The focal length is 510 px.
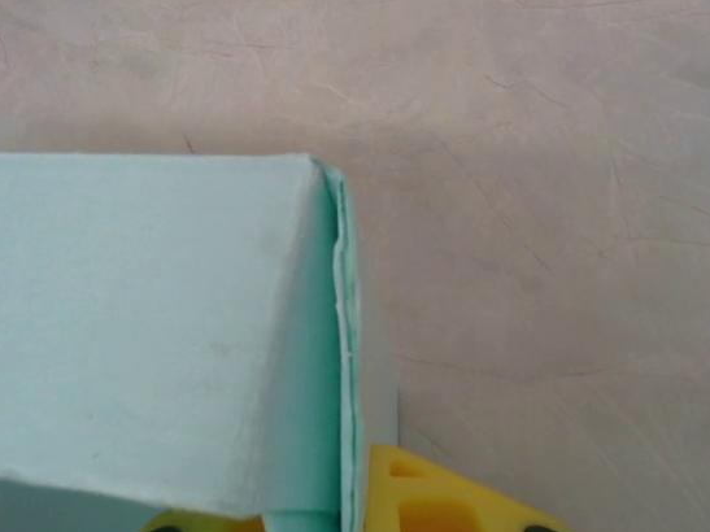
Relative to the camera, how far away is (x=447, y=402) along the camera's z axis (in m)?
0.142

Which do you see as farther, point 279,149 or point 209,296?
point 279,149

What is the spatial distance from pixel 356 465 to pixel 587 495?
86 millimetres

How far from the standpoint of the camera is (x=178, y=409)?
0.052 m

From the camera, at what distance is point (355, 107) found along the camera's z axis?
0.199 metres

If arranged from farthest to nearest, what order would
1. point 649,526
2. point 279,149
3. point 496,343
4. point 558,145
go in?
point 279,149 → point 558,145 → point 496,343 → point 649,526

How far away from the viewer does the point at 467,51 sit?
19.7cm

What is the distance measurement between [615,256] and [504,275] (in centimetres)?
3.2

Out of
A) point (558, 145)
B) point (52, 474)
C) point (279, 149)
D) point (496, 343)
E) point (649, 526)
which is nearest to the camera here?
point (52, 474)

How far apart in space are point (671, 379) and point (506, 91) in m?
0.109

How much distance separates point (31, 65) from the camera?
10.48 inches

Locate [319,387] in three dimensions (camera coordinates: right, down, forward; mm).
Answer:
(-4, 15, 63)

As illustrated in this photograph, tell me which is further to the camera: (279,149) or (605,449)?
(279,149)

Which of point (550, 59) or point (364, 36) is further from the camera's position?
point (364, 36)

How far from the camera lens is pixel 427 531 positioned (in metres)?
0.071

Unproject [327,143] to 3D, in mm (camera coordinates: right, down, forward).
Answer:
(-10, -46, 194)

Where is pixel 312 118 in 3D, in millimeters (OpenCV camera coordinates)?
(-17, -58, 201)

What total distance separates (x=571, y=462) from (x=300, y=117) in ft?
0.500

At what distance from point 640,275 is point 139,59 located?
0.769 feet

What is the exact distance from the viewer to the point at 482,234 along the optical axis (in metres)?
0.162

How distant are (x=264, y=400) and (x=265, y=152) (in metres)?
0.160

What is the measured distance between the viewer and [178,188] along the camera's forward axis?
0.061 meters

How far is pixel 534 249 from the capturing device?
0.513 ft
